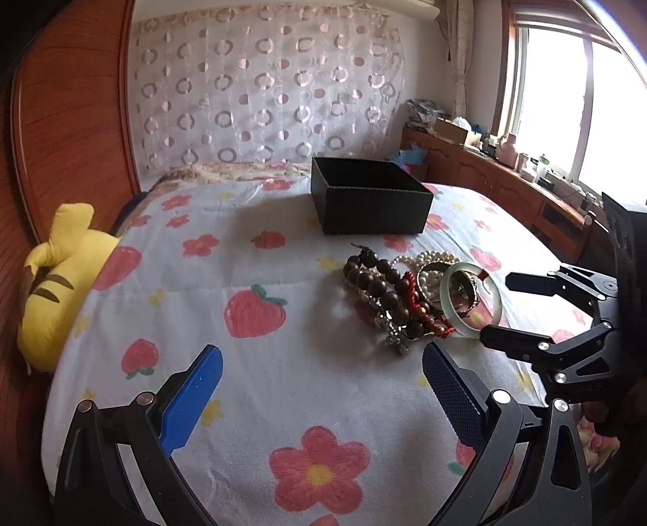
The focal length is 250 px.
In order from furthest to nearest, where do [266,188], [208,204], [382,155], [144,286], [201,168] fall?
[382,155] > [201,168] > [266,188] > [208,204] > [144,286]

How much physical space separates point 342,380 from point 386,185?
30.6 centimetres

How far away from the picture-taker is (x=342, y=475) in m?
0.102

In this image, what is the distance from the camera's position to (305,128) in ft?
5.990

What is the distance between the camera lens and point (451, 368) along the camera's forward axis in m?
0.083

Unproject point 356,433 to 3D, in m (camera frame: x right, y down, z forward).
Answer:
(0.019, 0.092, 0.122)

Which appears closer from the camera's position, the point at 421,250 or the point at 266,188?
the point at 421,250

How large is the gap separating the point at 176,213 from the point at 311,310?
259mm

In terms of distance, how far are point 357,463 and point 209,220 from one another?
300 millimetres

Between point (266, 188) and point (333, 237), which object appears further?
point (266, 188)

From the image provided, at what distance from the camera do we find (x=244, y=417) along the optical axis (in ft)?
0.407

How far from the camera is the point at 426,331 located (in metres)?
0.165

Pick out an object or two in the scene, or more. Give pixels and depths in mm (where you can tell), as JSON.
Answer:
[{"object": "flowered bed cover", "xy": [263, 364], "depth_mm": 154}, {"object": "cluttered wooden cabinet", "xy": [506, 182], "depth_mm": 1111}, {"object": "wooden headboard", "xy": [69, 121]}, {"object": "pale jade bangle", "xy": [469, 266]}, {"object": "yellow plush toy", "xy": [61, 283]}]

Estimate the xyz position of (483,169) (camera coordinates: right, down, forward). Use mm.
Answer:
(1039, -682, 1260)

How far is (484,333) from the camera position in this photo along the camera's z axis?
13.9 centimetres

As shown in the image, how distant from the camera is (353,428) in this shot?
12.5 centimetres

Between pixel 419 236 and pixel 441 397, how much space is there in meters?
0.240

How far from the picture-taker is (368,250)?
0.223m
